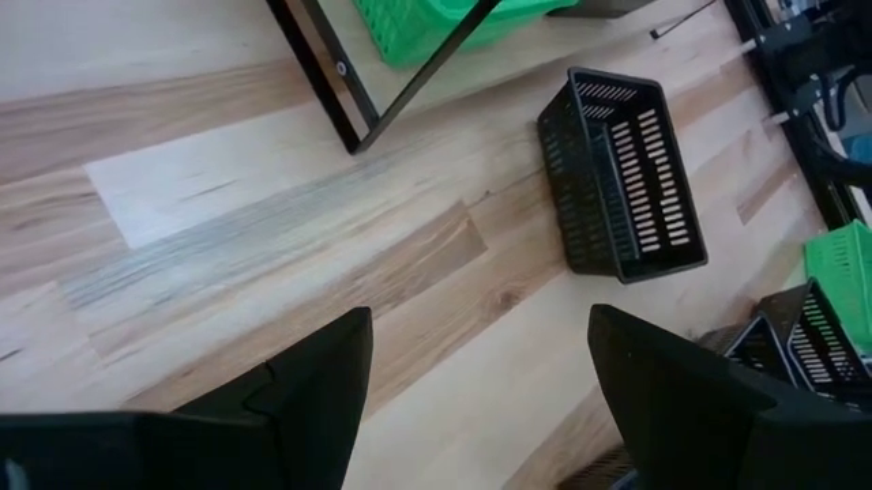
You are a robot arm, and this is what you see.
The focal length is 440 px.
Up or down in image to aim the jaws at the green basket seen at (410, 25):
Up
the black basket seen at (628, 223) forward offset from the jaw tips along the tool axis:
28.3 centimeters
the green basket seen at (410, 25) horizontal offset from tool tip:
2.4 centimeters left
